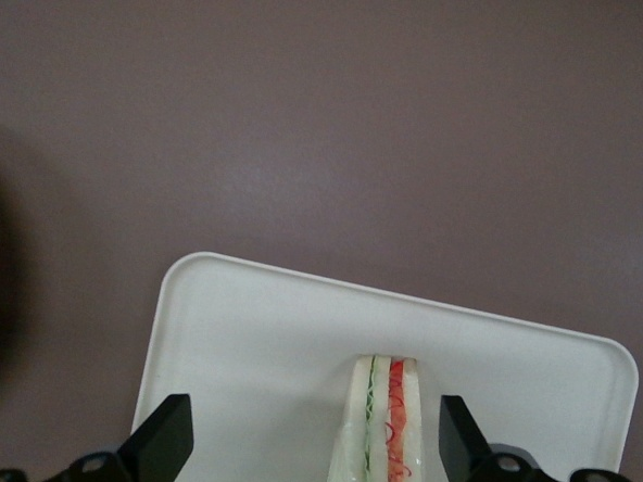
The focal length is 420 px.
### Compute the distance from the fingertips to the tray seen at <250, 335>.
0.179 metres

